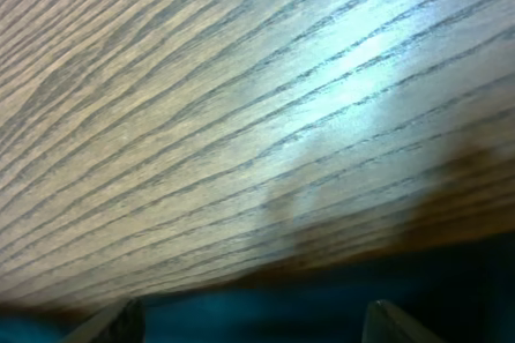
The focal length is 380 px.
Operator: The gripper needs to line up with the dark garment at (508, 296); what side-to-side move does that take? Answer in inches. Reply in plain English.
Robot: The horizontal offset in the image from the tool tip to the dark garment at (508, 296) is 3.3 inches to the right.
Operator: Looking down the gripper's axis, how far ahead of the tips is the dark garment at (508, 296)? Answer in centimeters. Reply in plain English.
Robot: Depth-wise, along the approach, the dark garment at (508, 296) lies in front of the fingers by 2.3 centimeters.
